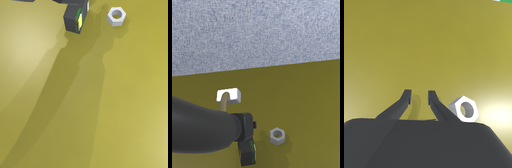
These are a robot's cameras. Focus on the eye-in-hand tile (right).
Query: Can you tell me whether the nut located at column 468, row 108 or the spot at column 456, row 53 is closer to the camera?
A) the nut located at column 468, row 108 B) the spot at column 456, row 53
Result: A
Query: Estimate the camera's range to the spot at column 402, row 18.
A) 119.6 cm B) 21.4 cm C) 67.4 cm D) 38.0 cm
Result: B
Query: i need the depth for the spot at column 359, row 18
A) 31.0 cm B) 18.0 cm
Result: B
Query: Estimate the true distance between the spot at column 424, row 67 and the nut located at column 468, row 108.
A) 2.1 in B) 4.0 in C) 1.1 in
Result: B
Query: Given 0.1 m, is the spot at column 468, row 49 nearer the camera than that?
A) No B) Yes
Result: A
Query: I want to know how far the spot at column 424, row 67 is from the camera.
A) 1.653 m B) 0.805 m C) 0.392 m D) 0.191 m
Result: D
